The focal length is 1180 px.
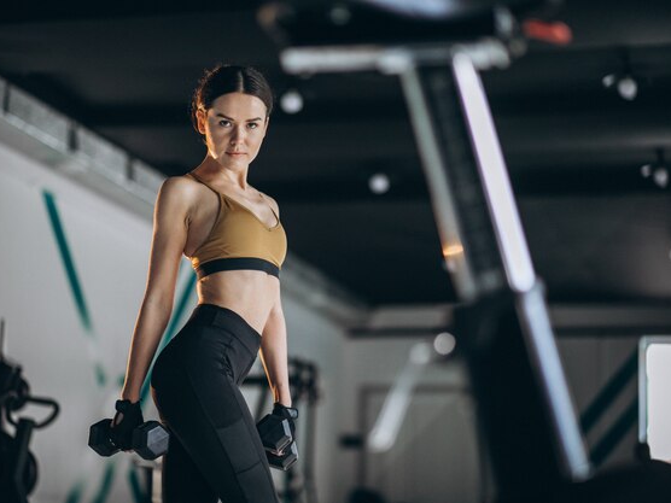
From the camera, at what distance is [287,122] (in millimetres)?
7116

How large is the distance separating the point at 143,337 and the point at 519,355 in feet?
3.11

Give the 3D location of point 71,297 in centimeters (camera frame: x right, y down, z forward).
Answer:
(-167, 29, 748)

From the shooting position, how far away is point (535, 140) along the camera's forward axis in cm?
720

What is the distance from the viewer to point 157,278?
2.13m

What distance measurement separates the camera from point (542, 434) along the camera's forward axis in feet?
4.29

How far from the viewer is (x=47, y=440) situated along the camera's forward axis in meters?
7.15

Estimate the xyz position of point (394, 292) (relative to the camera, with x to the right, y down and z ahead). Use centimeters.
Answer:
(67, 47, 1351)

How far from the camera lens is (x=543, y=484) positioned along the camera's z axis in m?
1.32

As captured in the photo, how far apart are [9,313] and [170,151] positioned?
5.50 feet

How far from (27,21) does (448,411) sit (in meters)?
9.87

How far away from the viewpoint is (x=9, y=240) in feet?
22.0

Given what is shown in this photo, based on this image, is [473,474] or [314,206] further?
[473,474]

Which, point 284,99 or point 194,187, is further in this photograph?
point 284,99

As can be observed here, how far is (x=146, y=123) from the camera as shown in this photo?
7.16 metres

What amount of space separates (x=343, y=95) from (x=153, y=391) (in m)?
4.81

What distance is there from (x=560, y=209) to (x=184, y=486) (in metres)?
7.11

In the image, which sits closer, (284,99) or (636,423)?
(284,99)

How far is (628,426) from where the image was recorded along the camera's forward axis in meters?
13.6

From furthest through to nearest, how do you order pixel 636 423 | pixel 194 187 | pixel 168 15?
pixel 636 423 > pixel 168 15 > pixel 194 187

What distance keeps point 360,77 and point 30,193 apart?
2.19 metres

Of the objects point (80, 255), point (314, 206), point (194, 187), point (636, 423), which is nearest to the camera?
point (194, 187)

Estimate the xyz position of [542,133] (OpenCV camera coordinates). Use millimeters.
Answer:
(1244, -711, 7098)
